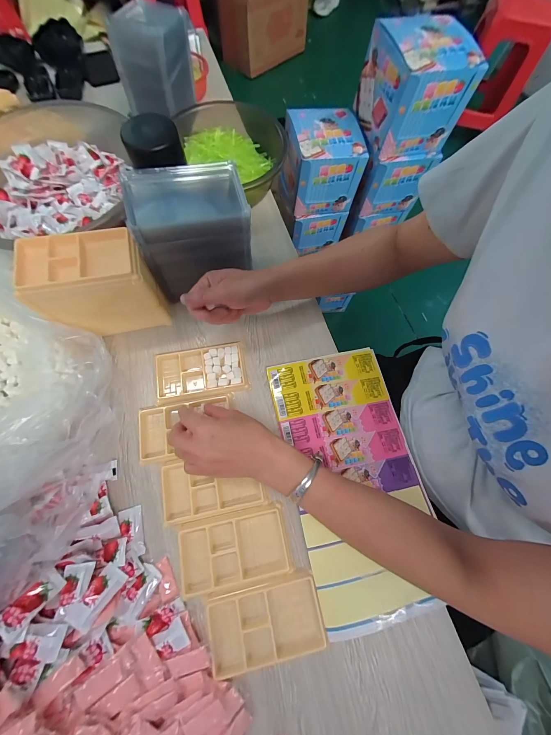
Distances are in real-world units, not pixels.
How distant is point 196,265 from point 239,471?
282 mm

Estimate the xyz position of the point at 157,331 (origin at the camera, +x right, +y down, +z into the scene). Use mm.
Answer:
(-192, -58, 429)

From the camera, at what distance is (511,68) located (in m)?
1.467

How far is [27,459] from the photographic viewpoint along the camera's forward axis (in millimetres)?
267

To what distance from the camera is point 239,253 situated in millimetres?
376

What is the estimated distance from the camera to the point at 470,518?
0.325 metres

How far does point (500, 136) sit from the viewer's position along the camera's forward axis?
21.3 cm

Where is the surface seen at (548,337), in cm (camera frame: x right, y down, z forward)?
(20.2, -2.2, 19.7)

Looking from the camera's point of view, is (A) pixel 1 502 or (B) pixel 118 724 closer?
(A) pixel 1 502

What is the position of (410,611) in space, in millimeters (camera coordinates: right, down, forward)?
(159, 286, 311)

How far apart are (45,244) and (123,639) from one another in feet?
1.542

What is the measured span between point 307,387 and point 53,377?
1.132ft

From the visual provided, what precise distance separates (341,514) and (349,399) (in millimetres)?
169

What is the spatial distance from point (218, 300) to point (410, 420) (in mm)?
323

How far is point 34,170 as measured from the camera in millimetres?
460

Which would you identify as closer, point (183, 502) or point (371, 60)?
point (183, 502)

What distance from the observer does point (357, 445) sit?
373 millimetres

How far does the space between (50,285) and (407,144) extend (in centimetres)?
68.6

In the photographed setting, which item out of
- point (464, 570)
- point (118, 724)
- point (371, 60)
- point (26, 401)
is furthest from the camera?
point (371, 60)

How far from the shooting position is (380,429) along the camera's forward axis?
1.263ft

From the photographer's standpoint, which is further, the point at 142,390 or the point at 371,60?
the point at 371,60

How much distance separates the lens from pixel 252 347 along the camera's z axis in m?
0.421

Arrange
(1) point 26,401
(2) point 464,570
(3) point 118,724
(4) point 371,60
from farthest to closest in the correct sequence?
(4) point 371,60 → (1) point 26,401 → (3) point 118,724 → (2) point 464,570
